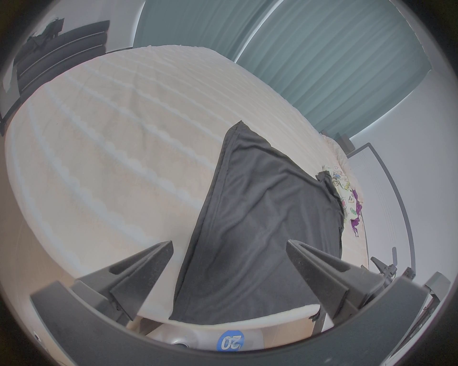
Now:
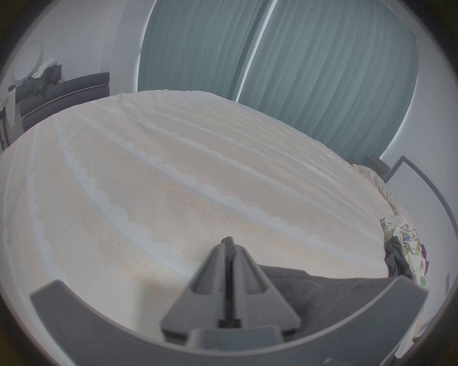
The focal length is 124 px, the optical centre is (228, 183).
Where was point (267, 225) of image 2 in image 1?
[254, 128]
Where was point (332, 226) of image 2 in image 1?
[281, 141]
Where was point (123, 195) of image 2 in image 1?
[209, 109]
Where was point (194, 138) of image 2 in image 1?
[222, 93]
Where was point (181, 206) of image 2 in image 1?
[229, 116]
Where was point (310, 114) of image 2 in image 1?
[297, 86]
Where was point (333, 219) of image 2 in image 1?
[282, 140]
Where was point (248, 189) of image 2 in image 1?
[248, 117]
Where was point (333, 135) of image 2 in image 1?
[313, 108]
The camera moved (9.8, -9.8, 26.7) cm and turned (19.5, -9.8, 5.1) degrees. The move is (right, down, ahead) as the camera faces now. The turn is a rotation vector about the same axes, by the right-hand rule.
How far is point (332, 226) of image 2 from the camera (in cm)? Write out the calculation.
Same point in image 1: (281, 141)
Lens distortion: too large to triangulate
Depth ≈ 15.7 cm
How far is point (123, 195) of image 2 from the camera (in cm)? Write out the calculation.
Same point in image 1: (209, 109)
Lens distortion: too large to triangulate
Depth ≈ 9.9 cm
